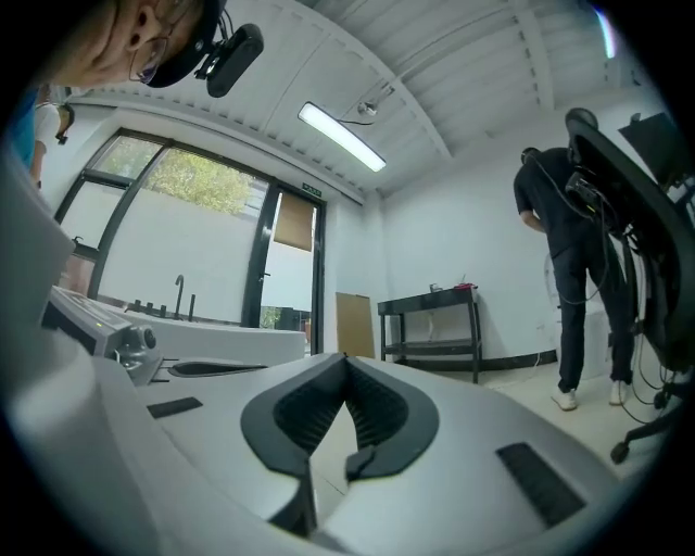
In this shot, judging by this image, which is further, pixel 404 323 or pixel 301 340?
pixel 404 323

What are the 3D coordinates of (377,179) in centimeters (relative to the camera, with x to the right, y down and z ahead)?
(53.5, -158.8, 251.5)

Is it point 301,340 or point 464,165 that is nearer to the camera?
point 301,340

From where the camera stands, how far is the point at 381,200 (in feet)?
8.95

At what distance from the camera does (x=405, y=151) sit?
1.97m

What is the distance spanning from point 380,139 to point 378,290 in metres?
2.09

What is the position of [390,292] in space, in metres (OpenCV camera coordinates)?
(0.616, 0.255, 2.203)

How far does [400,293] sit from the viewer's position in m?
2.16

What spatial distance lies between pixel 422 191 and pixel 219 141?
283.5 cm

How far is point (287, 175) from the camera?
6.915 feet

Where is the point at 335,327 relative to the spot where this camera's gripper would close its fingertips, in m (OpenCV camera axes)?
(-0.116, 0.573, 1.763)

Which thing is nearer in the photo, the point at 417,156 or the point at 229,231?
the point at 229,231

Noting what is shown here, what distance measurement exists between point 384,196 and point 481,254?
74.23 inches

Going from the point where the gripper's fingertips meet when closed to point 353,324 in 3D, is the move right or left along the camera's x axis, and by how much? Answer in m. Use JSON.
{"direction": "right", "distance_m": 0.106}

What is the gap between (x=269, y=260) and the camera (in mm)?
1882

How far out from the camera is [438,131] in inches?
63.85

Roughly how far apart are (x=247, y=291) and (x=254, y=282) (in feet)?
0.42

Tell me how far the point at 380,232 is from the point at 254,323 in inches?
81.90

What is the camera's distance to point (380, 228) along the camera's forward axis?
2.46 metres

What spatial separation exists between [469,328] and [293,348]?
1.71 metres

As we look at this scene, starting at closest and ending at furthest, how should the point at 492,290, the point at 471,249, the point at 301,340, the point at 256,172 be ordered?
1. the point at 301,340
2. the point at 492,290
3. the point at 471,249
4. the point at 256,172

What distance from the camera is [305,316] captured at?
2.03 m

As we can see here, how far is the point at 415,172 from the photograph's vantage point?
7.502ft

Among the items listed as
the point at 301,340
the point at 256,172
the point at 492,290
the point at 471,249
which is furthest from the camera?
the point at 256,172

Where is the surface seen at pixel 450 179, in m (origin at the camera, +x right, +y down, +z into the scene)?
(1.419, -1.282, 1.828)

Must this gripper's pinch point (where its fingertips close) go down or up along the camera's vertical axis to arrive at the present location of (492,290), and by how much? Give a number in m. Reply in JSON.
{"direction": "down", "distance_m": 0.112}

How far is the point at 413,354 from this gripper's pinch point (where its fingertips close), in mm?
1599
